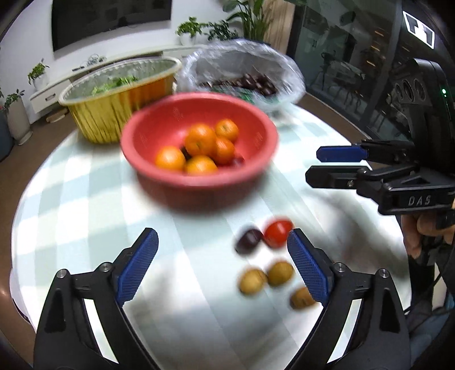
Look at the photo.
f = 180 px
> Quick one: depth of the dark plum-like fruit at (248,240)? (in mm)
Roughly 154 mm from the viewpoint.
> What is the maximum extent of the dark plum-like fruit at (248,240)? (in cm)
around 3.0 cm
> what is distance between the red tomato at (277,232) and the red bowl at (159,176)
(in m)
About 0.122 m apart.
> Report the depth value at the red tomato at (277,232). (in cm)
The red tomato at (277,232) sits about 15.8 cm away.
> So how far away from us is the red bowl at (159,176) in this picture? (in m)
0.147 m or so.
